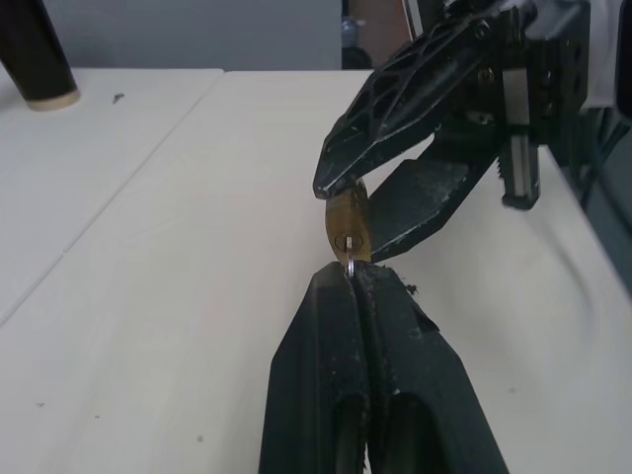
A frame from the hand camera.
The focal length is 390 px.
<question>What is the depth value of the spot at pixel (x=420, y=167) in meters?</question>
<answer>Roughly 0.140 m.</answer>
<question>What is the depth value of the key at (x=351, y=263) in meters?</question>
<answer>Roughly 0.095 m.</answer>
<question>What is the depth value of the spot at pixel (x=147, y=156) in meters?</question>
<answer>Roughly 0.414 m.</answer>
